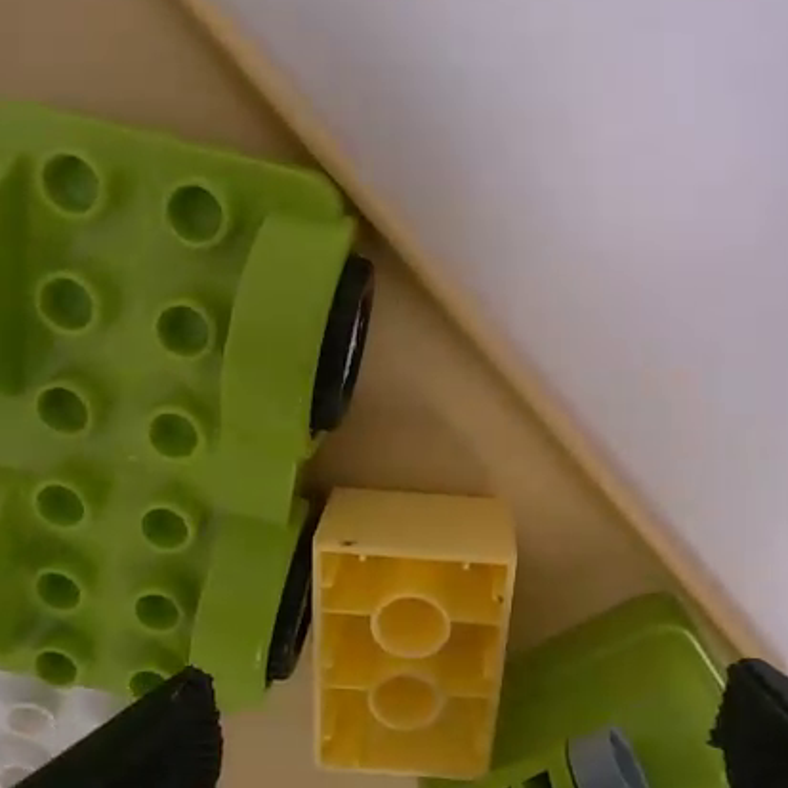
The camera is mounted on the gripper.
[INFO] left/right shift for the yellow block at x=411, y=628: left by 1.0 cm
